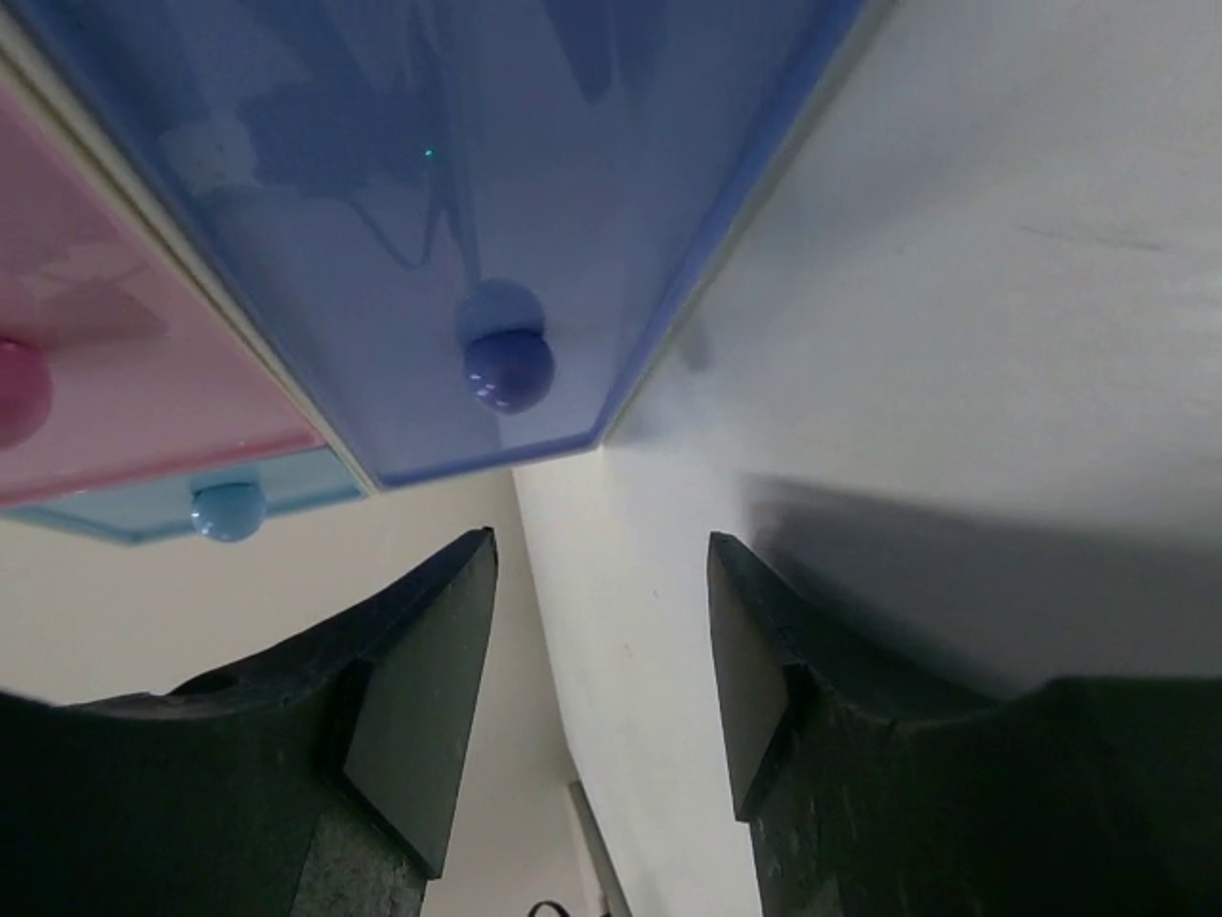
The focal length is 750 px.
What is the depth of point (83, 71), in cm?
6.8
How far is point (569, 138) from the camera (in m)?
0.10
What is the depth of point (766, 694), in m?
0.09
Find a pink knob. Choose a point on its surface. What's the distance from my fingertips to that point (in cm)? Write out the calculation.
Where the fingertips would meet: at (598, 549), depth ≈ 14.9 cm
Pink knob: at (23, 363), depth ≈ 10.7 cm
Ahead = object depth - fingertip depth = 10.7 - 14.9 = -4.2 cm
Right of the fingertips ≈ -8.2 cm
Down from the fingertips ≈ -3.2 cm
Straight-line distance = √(ahead² + right² + down²) = √((-4.2)² + (-8.2)² + (-3.2)²) = 9.8 cm
